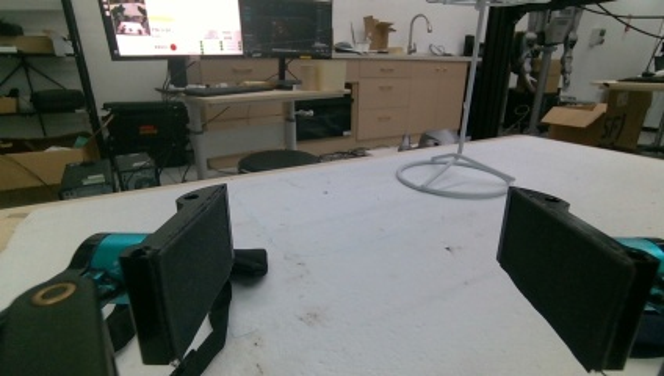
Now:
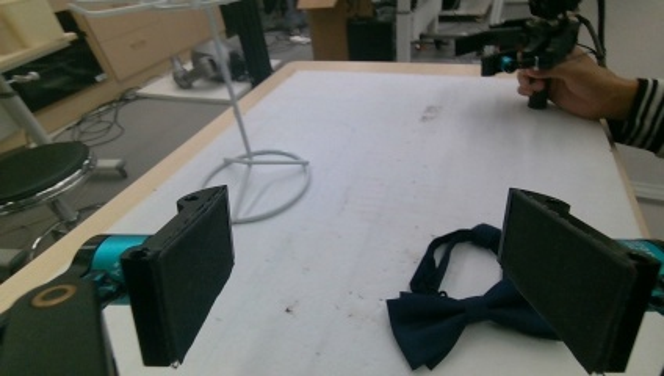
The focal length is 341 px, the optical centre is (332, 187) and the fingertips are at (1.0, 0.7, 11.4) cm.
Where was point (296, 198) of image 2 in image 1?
[491, 195]
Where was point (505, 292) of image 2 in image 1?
out of view
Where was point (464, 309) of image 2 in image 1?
out of view
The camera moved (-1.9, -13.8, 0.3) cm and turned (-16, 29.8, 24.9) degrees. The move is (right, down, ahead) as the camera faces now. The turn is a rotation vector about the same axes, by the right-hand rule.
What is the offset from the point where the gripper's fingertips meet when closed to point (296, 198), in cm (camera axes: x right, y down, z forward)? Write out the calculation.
Match in image 1: (491, 195)
Lens distortion: small
With the camera's turn undone = (491, 195) rotated by (16, -29.8, -24.9) degrees = (279, 74)
Parallax in y = 74 - 198 = -124 px
Pixels from centre = 74 - 187 = -113 px
Depth = (focal length · move down - pixels from centre · move ahead) / parallax = (341 · (-13.8) - (-113) · 0.3) / (-124) = (-4705.8 - (-33.9)) / (-124) = -4671.9 / (-124) = 37.7 cm
Right of the camera = (x - centre x) · depth / focal length = (296 - 332) · 37.7 / 341 = -4.0 cm
Down from the camera = (y - centre y) · depth / focal length = (198 - 187) · 37.7 / 341 = 1.2 cm
From the fingertips = (right, down, depth) - fingertips = (-4.0, 1.2, 37.7) - (1.0, 0.7, 11.4) = (-5.0, 0.5, 26.3) cm
Is that point where the fingertips would close? no
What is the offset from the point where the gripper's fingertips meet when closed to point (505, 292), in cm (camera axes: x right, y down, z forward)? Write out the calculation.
Match in image 1: out of view, so can't triangulate
Estimated depth ≈ 23.5 cm
Right of the camera = (x - centre x) · depth / focal length = (505 - 332) · 23.5 / 341 = 11.9 cm
Down from the camera = (y - centre y) · depth / focal length = (292 - 187) · 23.5 / 341 = 7.2 cm
From the fingertips = (right, down, depth) - fingertips = (11.9, 7.2, 23.5) - (1.0, 0.7, 11.4) = (10.9, 6.5, 12.1) cm
Is that point where the fingertips would close? no
